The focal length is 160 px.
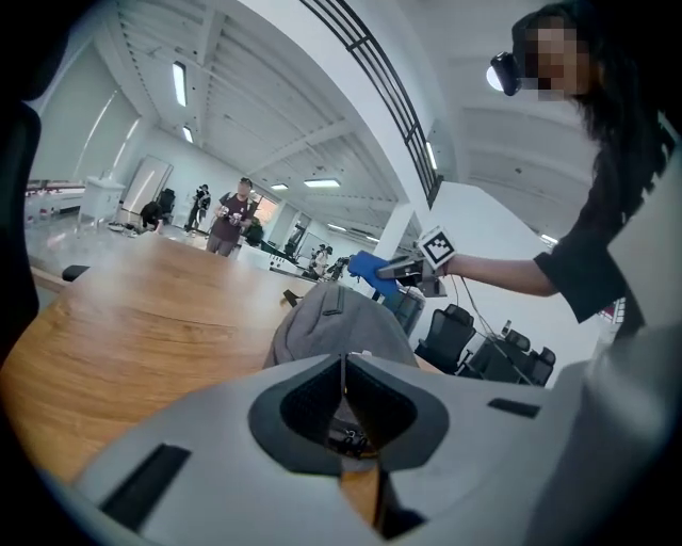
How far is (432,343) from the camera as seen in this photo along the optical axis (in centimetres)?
172.1

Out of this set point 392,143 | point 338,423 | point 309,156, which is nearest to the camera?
point 338,423

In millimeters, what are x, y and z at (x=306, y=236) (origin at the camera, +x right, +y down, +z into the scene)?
(-1232, -1258, 5159)

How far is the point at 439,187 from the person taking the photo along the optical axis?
120.55 inches

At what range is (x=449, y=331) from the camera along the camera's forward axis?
1716 mm

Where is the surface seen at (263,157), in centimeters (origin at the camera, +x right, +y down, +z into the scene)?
(-201.9, -296.0, 330.1)

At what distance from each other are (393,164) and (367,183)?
1.18 meters

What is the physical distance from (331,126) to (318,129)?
1.116 ft

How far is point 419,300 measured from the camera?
223.9cm

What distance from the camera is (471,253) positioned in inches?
94.56

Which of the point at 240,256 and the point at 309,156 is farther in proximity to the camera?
the point at 240,256

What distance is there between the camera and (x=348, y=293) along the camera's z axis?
0.39 metres

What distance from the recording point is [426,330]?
2.51 metres

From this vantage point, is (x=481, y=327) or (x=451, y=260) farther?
(x=481, y=327)

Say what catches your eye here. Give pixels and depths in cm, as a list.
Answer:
- backpack (336, 325): 25.8 cm

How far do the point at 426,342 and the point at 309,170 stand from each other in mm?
3963

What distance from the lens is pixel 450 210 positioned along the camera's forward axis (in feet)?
9.21

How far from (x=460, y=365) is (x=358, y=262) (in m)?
2.21
